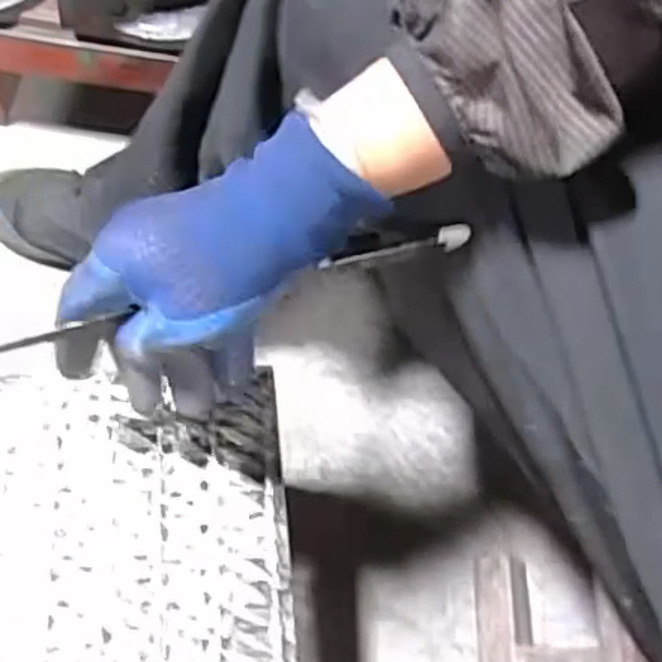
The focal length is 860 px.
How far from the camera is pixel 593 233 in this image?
0.367 meters

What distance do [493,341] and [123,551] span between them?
0.759 ft

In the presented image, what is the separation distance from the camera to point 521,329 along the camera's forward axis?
403 mm

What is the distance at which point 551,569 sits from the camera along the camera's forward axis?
27.93 inches

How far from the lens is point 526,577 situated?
0.696m

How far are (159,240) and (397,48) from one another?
12.1 centimetres

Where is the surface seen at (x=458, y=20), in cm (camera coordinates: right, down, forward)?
(4.3, -10.9, 30.2)

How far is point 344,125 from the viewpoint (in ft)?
1.090

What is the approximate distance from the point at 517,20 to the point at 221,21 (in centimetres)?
20.2

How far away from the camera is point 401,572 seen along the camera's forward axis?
69.6 centimetres

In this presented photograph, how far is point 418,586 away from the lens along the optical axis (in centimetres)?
69.2

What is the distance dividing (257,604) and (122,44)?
20.03 inches

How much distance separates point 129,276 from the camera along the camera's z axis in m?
0.347

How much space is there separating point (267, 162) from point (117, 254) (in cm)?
7.2

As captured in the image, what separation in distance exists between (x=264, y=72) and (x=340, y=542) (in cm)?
40.2

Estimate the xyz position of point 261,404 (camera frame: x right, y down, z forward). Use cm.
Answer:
(-4.4, 4.2, 51.9)

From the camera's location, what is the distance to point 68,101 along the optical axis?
772 mm

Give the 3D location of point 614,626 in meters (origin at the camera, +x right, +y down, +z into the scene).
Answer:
(0.139, 0.147, 0.474)
